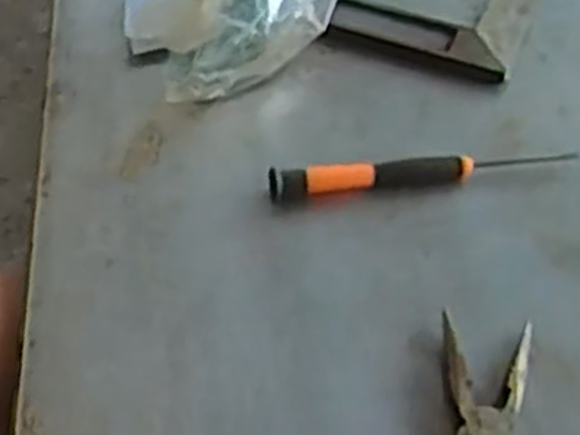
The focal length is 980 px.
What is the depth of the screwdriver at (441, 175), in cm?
46.9
